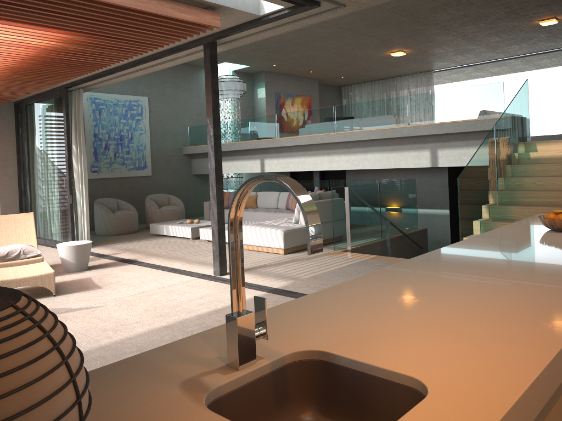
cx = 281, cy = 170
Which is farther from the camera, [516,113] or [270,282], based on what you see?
[516,113]

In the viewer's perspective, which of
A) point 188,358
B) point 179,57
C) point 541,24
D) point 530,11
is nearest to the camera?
point 188,358

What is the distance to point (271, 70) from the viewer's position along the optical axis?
15100 millimetres

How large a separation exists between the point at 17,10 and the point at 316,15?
2819mm

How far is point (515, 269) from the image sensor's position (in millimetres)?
1935

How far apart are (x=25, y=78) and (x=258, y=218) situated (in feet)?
16.6

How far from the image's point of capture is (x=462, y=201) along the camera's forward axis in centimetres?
588

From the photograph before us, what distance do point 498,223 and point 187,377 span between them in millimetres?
5839

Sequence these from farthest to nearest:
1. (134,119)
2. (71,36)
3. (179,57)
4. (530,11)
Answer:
1. (134,119)
2. (530,11)
3. (179,57)
4. (71,36)

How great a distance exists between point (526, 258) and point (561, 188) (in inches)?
200

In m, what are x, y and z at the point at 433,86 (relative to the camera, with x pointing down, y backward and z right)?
(-2.80, -16.24, 5.10)

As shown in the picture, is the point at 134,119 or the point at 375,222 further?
the point at 134,119

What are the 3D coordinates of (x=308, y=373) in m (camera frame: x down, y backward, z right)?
(0.50, -1.20, 0.07)

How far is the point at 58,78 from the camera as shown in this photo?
279 inches

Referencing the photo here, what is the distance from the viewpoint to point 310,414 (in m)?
1.18

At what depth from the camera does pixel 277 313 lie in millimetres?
1500

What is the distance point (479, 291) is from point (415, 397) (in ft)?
2.42

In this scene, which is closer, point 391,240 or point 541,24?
point 391,240

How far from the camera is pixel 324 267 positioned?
249 inches

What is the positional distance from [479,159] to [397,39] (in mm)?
6349

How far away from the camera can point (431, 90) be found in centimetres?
1622

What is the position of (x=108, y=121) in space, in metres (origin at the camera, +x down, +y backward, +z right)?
(-1.17, -11.81, -4.20)

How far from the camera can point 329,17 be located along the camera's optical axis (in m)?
5.32
